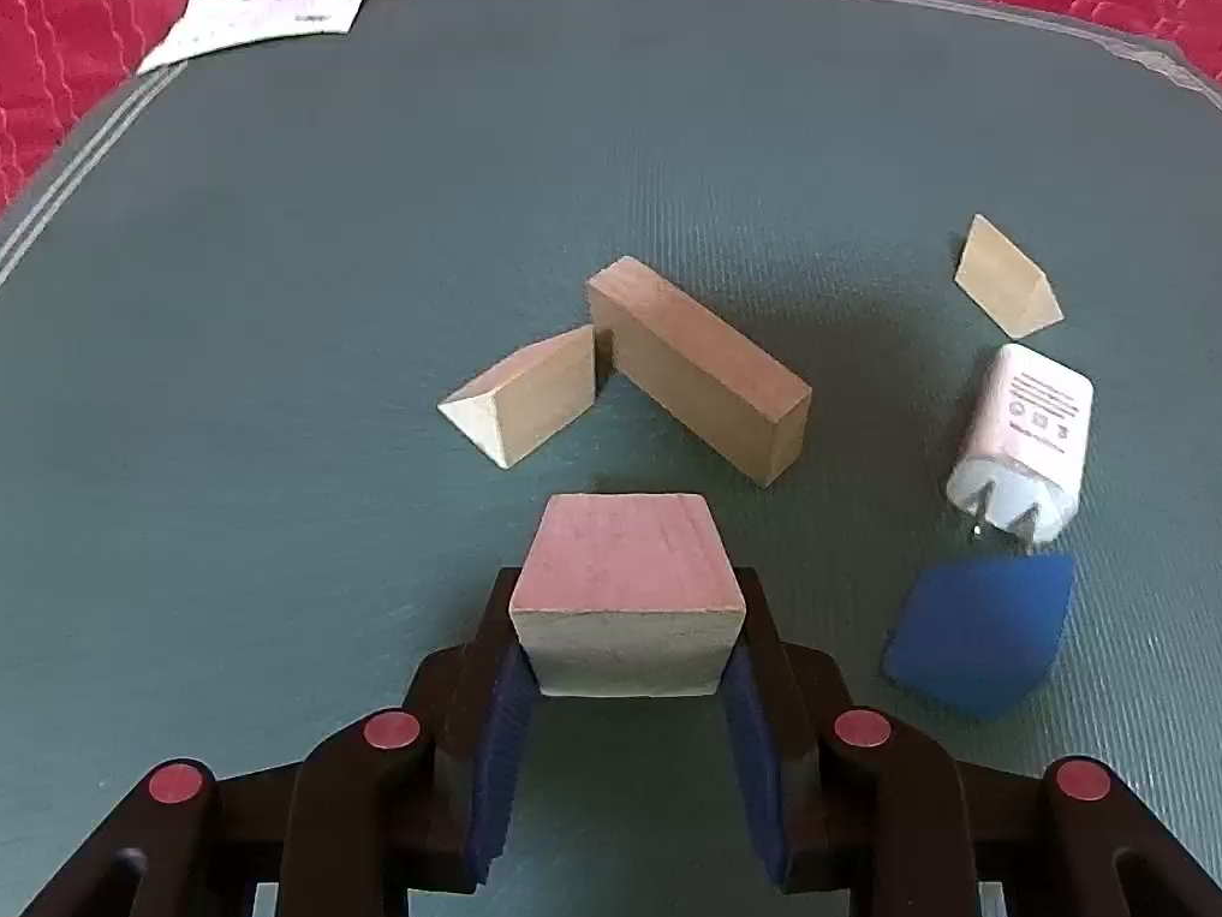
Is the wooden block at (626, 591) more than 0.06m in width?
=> no
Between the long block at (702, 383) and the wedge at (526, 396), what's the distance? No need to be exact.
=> Roughly 0.04m.
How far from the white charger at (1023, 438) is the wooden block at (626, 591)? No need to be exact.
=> Around 0.11m, point to point.
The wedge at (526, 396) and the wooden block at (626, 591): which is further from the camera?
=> The wedge is further.
